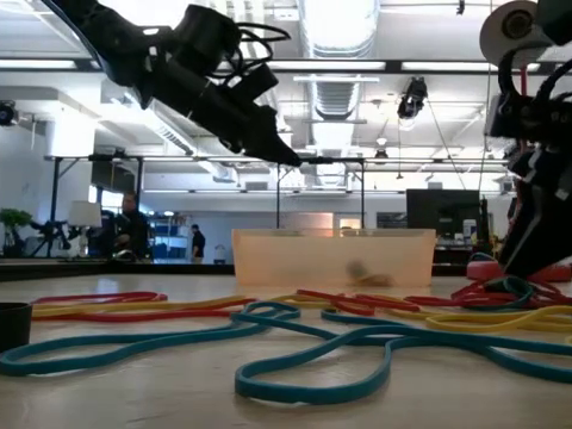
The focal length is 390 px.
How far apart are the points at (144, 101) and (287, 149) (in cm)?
18.3
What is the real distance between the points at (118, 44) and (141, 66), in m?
0.032
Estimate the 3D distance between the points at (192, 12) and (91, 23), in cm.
11.9
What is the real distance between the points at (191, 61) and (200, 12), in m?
0.060
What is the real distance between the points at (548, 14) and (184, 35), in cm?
40.6
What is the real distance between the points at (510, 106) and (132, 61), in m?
0.407
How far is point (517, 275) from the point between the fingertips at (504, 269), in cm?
1.9
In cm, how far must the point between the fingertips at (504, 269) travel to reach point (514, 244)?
2.4
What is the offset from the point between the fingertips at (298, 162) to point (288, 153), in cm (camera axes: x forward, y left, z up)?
-2.2, 1.2, 1.0
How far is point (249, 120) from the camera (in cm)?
43.9
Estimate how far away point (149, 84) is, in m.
0.458
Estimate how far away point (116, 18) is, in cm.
44.2
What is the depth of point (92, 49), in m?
0.444
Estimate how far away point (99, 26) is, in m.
0.435
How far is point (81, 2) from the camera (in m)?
0.442
